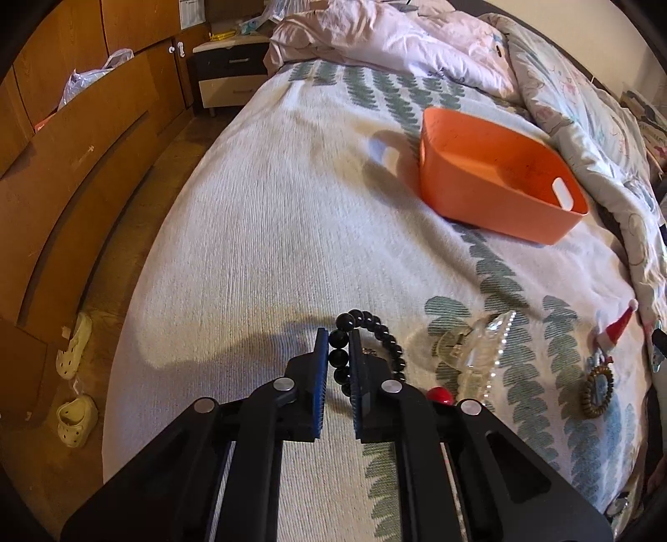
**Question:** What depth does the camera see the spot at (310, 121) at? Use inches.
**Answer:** Somewhere near 11 inches.

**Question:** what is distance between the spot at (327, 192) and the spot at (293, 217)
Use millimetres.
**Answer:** approx 42 millimetres

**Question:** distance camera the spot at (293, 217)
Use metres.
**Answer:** Depth: 0.21 metres.

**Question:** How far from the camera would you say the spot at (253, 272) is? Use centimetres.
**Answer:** That's 18 centimetres.

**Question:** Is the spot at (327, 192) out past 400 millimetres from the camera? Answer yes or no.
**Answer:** No

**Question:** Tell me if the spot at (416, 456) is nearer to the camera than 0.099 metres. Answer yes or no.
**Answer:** Yes

